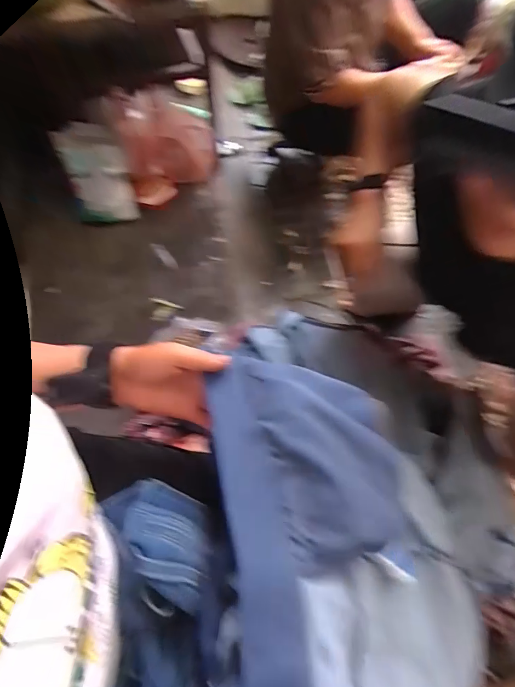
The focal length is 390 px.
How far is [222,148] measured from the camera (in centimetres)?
124.9

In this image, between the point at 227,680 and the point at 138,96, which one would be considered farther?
the point at 138,96

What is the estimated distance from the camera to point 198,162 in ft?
3.659

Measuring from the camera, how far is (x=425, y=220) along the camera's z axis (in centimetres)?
62.0

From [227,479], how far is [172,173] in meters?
1.044

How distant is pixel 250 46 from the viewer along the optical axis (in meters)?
1.460

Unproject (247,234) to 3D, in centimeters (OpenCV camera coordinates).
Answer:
(-3.0, -32.0, 112.9)

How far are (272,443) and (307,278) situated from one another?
0.849 metres

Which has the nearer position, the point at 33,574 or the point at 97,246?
the point at 33,574

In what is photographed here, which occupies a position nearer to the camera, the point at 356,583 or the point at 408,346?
the point at 356,583

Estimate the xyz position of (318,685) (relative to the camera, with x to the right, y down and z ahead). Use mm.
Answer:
(40, 228, 257)

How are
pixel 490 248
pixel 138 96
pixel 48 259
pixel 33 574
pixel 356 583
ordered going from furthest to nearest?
pixel 48 259 → pixel 138 96 → pixel 490 248 → pixel 356 583 → pixel 33 574

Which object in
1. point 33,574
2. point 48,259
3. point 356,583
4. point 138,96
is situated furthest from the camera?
point 48,259

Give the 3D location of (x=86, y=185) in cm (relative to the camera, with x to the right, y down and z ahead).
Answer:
(-47.0, -43.3, 105.7)

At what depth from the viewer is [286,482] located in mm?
331

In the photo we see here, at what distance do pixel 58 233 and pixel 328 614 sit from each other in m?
1.112

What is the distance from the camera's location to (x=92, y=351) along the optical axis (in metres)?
0.420

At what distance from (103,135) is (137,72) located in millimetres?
189

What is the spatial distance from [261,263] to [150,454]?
0.761 metres

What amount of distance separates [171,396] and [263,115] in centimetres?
122.1

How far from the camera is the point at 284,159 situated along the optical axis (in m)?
1.291

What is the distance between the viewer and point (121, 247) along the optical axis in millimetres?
1099

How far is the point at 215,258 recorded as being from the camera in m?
1.091
